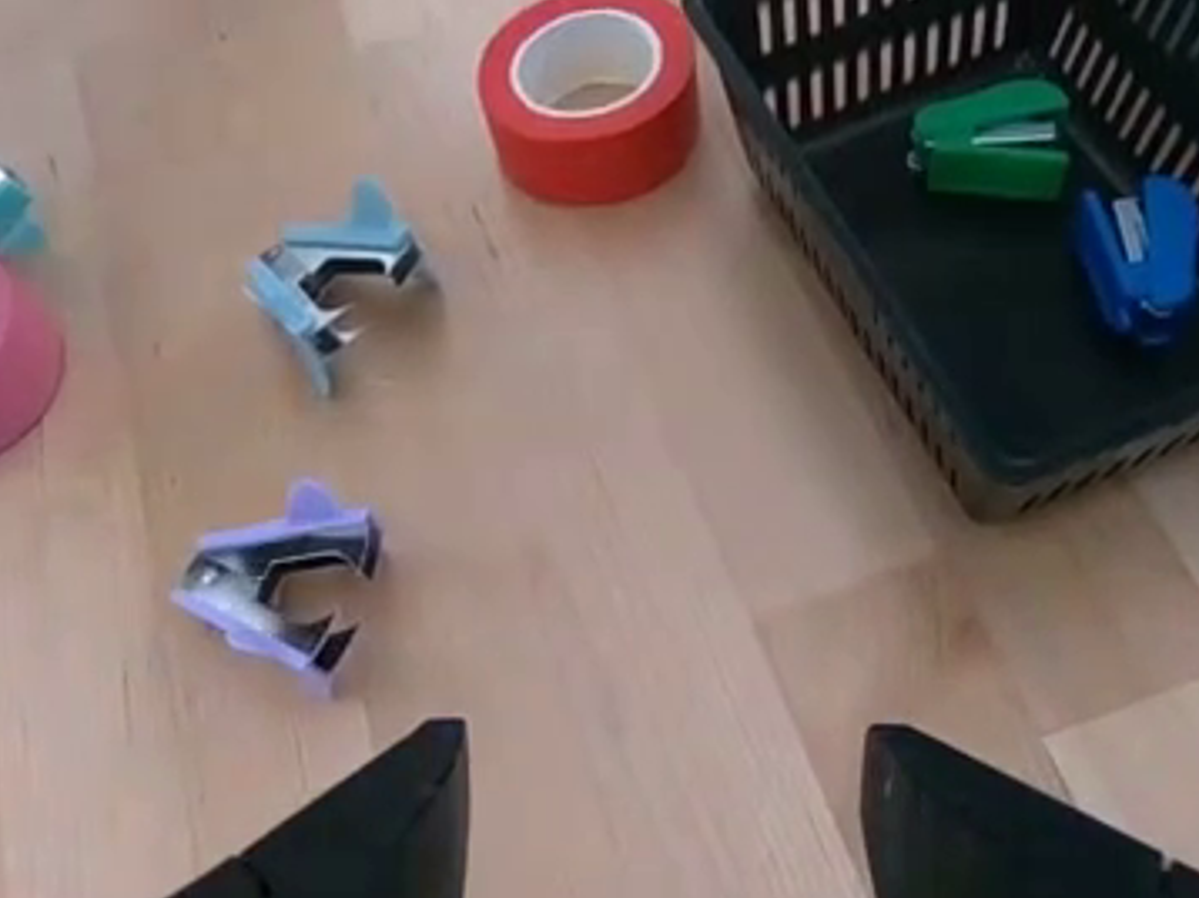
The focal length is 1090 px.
Query: A guess about which side of the red tape roll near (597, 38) the blue stapler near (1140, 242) is on turned out incorrect. Which side was guessed, right or left?
Result: left
Query: An arrow drawn on the photo from the blue stapler to the red tape roll points which way horizontally, left or right?
Result: left
Query: A caption banner slides in from one edge of the photo. From which edge, top or bottom, must it come to cover the blue stapler before the red tape roll?
Result: bottom
